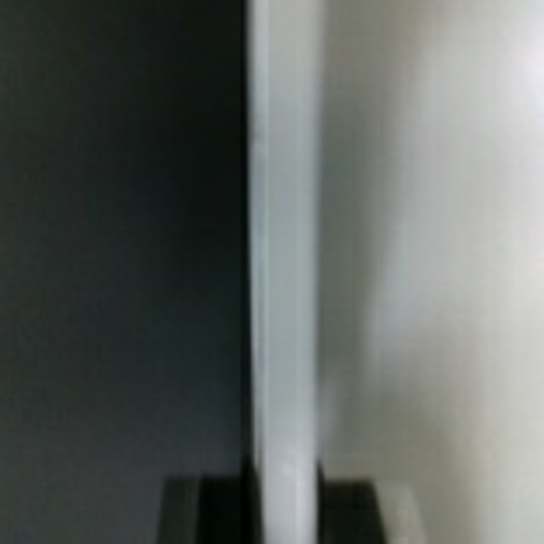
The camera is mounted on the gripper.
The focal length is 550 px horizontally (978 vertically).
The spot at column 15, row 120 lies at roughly 4.6 inches from the camera.
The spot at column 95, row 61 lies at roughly 4.6 inches from the camera.
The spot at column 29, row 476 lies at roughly 5.0 inches from the camera.
